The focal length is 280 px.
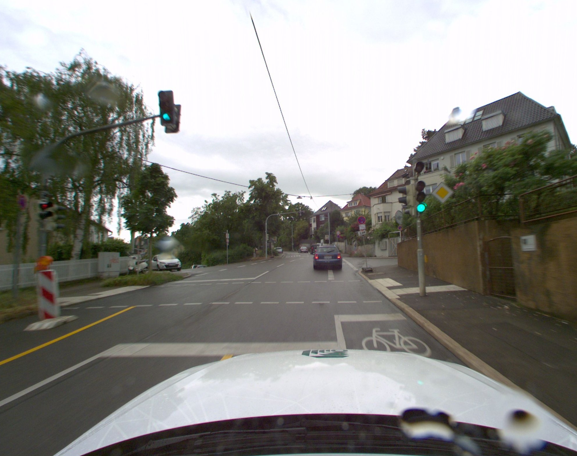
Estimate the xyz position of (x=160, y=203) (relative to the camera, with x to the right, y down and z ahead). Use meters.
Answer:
(-6.29, -1.14, 15.02)

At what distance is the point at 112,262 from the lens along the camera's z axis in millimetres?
16590

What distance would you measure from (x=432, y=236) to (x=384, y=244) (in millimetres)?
19654

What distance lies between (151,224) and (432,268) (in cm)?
1258

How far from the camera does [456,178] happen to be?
801 cm

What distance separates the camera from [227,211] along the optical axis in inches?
1554

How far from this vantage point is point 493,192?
21.6 feet

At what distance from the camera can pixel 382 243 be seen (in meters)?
29.0

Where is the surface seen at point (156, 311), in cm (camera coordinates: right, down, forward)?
(-315, 201, 717)

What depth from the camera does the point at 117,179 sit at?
17.2 metres

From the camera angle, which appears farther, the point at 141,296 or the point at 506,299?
the point at 141,296

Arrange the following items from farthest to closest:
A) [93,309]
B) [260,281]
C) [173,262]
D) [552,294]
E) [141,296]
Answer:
1. [173,262]
2. [260,281]
3. [141,296]
4. [93,309]
5. [552,294]

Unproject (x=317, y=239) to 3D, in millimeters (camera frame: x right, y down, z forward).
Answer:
(7971, 2960, 73692)

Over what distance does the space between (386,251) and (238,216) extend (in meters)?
20.3

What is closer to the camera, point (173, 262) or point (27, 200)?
point (27, 200)

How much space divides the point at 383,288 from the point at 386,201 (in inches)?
1651

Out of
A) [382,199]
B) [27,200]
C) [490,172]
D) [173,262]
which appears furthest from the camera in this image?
[382,199]

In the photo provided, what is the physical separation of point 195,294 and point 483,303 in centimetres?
817

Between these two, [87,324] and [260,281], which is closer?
[87,324]

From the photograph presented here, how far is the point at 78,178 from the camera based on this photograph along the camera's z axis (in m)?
16.0

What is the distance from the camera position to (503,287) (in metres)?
6.47

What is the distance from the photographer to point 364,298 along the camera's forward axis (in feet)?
24.5

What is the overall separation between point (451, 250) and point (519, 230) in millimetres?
3095
